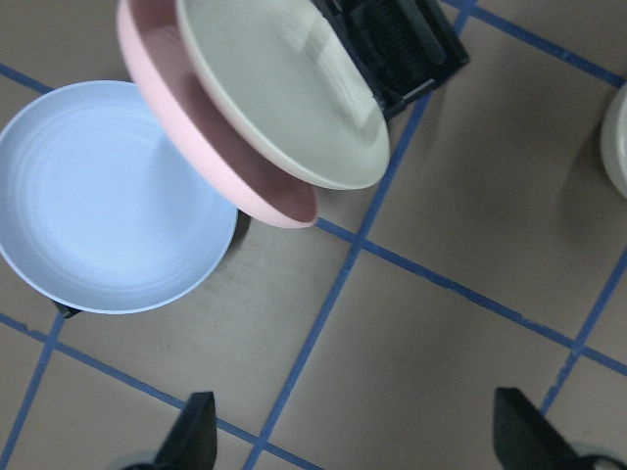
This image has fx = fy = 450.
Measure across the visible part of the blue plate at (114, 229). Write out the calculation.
Real span ~ 21.0 cm
Opposite edges: (21, 112), (174, 299)
Span in the image = sqrt((174 - 21)**2 + (299 - 112)**2) = 242 px
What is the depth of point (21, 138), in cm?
40.1
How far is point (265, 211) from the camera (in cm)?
24.9
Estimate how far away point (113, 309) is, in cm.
41.5
